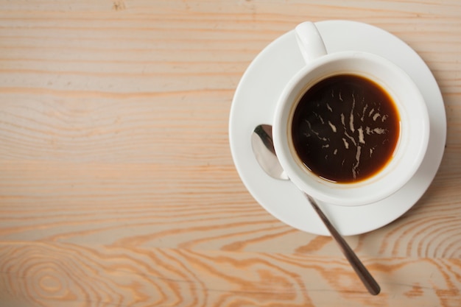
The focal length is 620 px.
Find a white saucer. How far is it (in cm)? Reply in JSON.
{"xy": [263, 109], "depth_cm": 43.1}
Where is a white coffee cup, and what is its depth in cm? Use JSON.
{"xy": [389, 84], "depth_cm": 40.0}
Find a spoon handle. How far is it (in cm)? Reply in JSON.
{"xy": [348, 252], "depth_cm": 42.9}
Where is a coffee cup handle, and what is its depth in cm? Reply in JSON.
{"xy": [309, 41], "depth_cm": 37.6}
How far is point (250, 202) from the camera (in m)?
0.461
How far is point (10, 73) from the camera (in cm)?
48.2
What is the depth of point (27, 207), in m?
0.480
